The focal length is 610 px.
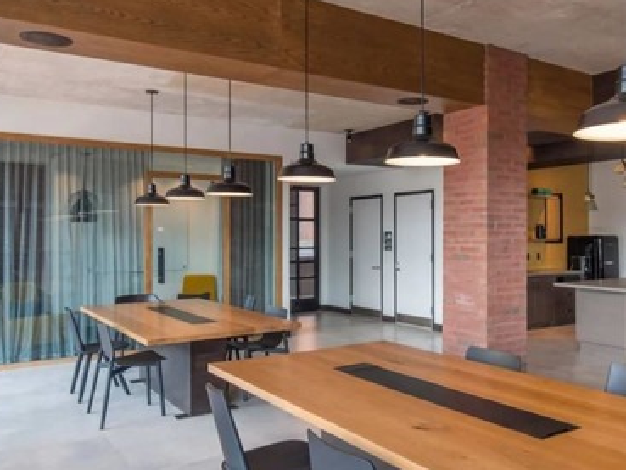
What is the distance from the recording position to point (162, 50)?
3655 millimetres

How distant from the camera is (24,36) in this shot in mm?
3544

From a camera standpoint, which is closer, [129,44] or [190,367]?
[129,44]

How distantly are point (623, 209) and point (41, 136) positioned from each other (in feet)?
30.3

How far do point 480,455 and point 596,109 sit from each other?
1229 millimetres

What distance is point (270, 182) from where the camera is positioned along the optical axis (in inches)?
337

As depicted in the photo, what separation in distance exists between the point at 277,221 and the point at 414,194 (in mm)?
2419

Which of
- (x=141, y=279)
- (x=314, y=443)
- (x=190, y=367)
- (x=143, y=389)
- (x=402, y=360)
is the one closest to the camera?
(x=314, y=443)

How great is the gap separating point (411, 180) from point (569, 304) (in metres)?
3.37

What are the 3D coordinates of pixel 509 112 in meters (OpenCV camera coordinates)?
(1.66, -1.03, 4.95)

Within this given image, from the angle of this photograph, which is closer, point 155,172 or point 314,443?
point 314,443

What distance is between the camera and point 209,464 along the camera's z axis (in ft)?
13.1

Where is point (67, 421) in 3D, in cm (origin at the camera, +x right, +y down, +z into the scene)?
(-190, 147, 505)

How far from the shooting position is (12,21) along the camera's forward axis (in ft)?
10.7

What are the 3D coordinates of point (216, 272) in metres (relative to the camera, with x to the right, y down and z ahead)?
(-1.25, 0.50, 8.27)

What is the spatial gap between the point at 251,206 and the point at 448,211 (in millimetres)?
3863

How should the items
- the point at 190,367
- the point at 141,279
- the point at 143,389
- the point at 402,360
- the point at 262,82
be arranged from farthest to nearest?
the point at 141,279 → the point at 143,389 → the point at 190,367 → the point at 262,82 → the point at 402,360

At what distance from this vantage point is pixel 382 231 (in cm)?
1031

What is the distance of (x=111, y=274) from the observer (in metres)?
7.56

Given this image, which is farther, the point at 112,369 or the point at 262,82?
the point at 112,369

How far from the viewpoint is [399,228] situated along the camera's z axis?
994 centimetres

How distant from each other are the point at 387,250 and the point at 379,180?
1.23 m

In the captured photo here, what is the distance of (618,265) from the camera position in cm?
1047
